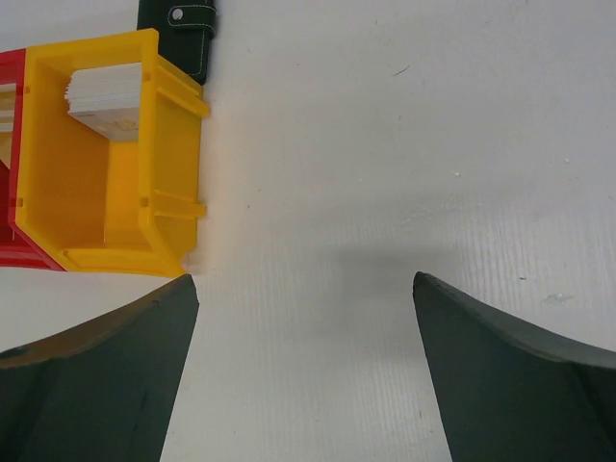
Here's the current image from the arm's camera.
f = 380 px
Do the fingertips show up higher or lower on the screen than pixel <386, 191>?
lower
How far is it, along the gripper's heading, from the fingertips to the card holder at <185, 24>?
10.4 in
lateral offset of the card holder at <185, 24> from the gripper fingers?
left 4.2 in
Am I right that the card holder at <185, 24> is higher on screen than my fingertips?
yes
